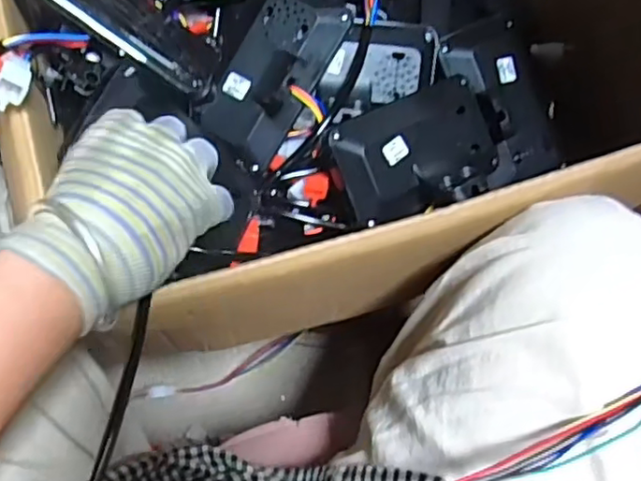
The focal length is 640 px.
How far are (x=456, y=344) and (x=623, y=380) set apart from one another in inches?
3.41

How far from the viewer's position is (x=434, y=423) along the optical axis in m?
0.391

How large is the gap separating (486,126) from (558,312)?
24.8 cm

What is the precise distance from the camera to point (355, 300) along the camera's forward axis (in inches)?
21.15

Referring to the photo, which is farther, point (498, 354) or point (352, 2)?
point (352, 2)

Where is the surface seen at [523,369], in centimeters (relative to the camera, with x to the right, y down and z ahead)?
(10.8, 6.9, 36.9)

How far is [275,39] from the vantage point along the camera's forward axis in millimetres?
523

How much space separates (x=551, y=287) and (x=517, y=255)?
0.027m

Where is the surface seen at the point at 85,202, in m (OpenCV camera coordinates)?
(-0.119, -0.019, 0.308)

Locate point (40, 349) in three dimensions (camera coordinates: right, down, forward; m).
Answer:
(-0.126, 0.049, 0.275)

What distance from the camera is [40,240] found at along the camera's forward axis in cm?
28.8

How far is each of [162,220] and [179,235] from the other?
0.013m

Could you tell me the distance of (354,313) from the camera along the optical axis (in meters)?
0.550

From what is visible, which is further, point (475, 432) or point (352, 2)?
point (352, 2)

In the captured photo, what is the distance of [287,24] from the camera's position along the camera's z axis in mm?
520

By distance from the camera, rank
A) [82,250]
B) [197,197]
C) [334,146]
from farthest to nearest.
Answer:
[334,146], [197,197], [82,250]

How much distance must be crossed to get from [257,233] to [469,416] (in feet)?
0.752

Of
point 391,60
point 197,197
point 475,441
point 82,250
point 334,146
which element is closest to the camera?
point 82,250

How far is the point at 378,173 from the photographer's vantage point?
0.517m

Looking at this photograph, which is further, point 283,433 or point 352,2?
point 352,2

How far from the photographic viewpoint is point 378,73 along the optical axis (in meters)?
0.566

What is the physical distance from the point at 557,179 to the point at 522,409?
0.145m

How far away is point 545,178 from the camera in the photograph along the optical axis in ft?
1.377
